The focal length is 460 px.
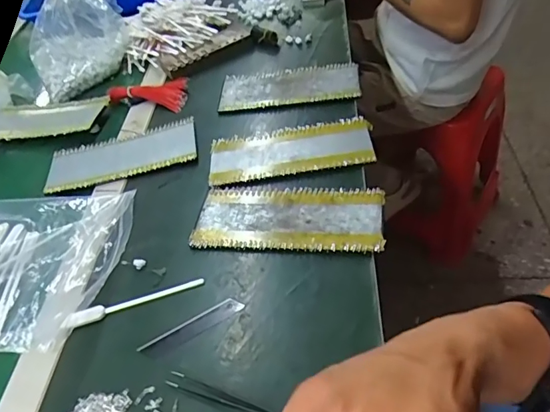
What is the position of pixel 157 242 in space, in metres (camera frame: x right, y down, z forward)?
(-0.127, 0.040, 0.492)

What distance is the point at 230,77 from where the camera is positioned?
2.217ft

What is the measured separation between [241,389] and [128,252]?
20.0cm

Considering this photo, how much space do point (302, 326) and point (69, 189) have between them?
34.3 cm

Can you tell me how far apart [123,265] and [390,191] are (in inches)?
31.48

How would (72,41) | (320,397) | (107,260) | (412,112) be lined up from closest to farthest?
(320,397), (107,260), (72,41), (412,112)

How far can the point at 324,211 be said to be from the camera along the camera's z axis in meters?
0.484

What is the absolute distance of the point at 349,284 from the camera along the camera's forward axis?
427mm

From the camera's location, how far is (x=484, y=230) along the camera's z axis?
131.4 cm

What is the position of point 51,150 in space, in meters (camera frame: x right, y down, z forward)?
(-0.315, -0.078, 0.644)

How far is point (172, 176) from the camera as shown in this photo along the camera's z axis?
0.564 m

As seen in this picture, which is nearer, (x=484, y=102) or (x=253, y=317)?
(x=253, y=317)

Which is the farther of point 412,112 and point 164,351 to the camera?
point 412,112

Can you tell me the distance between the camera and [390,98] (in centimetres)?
91.8

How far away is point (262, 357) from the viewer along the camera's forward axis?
390 mm

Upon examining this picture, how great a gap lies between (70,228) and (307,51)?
427mm

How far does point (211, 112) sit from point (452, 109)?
58.6 centimetres

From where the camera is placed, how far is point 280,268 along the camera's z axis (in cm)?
45.6

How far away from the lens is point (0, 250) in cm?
51.9

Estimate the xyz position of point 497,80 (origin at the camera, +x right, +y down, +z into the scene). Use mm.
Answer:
(536, -304, 1105)

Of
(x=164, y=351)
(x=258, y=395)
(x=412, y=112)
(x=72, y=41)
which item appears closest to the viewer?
(x=258, y=395)

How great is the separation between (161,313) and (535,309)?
1.029 feet
